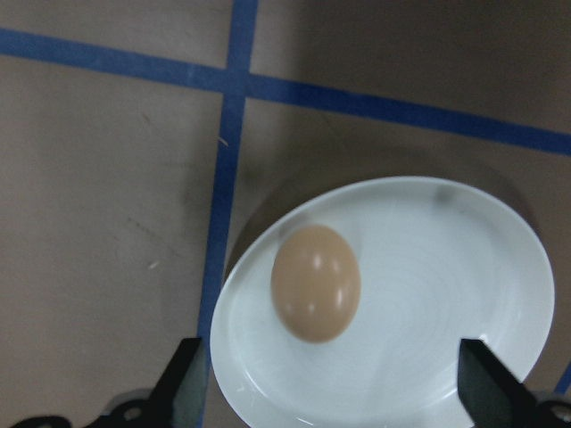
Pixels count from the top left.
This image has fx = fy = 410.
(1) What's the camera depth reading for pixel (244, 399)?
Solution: 24.9cm
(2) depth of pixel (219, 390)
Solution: 26.0cm
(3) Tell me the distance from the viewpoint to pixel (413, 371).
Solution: 25.9cm
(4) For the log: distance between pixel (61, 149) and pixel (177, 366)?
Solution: 12.4cm
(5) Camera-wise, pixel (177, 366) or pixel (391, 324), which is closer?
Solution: pixel (177, 366)
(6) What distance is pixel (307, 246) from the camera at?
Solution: 20.3cm
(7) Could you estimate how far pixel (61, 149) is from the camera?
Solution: 18.9cm
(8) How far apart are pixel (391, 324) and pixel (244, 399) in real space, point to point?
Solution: 9.9cm
